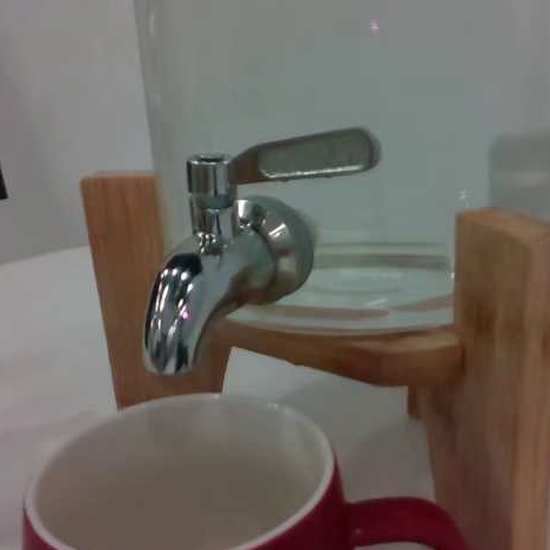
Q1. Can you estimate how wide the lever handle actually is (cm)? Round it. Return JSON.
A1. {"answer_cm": 1}

